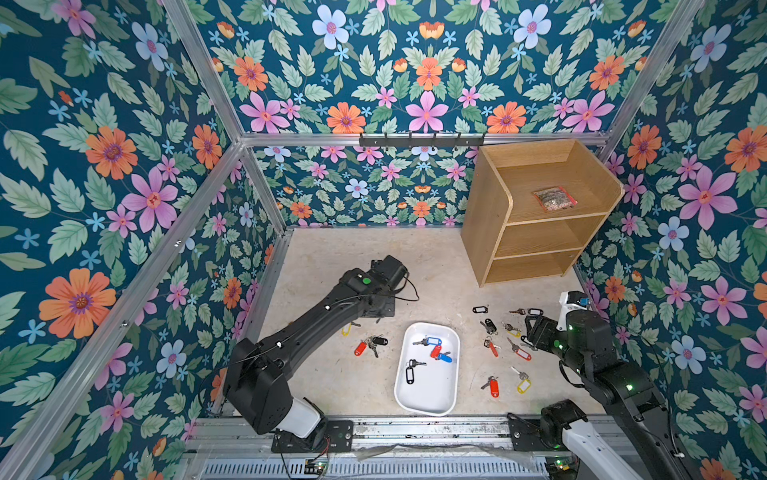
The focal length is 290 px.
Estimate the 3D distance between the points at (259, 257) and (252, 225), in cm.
12.8
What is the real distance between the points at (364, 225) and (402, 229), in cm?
16.7
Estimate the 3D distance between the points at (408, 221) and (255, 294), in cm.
65.9
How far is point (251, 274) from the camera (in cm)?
106.7
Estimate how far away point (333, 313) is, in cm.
51.0
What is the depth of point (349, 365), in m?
0.878
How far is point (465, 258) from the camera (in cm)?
113.1
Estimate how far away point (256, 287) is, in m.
1.098
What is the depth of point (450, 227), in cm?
126.1
